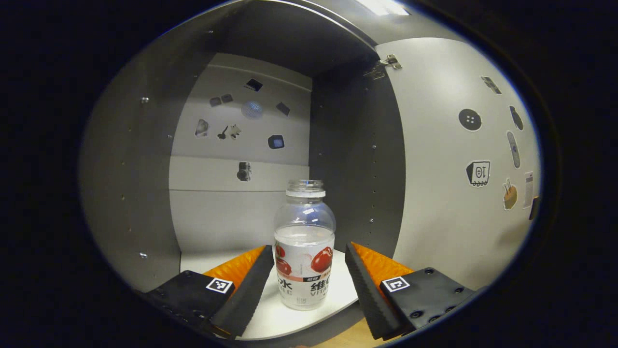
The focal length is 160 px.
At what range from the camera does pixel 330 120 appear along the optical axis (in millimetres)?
380

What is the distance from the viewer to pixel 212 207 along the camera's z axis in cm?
27.8

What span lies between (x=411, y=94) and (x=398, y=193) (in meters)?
0.212

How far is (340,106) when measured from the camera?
1.164 feet

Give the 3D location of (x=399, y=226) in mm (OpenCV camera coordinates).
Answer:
(157, 102, 219)

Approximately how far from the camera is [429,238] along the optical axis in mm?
166

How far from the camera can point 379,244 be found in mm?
243

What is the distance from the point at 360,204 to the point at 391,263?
8.14 inches

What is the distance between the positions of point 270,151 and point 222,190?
16.0cm

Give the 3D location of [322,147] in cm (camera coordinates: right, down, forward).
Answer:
(3.8, -8.2, 39.7)

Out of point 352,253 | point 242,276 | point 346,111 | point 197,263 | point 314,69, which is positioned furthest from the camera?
point 314,69

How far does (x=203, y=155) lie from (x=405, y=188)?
404 mm

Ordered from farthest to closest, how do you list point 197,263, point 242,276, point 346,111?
point 346,111 > point 197,263 > point 242,276

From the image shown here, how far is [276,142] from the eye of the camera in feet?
1.265

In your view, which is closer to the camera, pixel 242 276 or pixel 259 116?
pixel 242 276

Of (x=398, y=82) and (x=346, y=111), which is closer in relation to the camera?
(x=398, y=82)

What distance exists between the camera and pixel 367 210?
27.7 centimetres

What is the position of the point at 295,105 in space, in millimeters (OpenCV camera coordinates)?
(-41, -242, 425)

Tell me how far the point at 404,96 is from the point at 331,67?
0.308 meters

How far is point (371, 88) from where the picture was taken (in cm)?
27.5

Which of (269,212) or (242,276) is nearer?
(242,276)

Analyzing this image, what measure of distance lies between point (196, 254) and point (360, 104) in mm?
559

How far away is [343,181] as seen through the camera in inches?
13.19
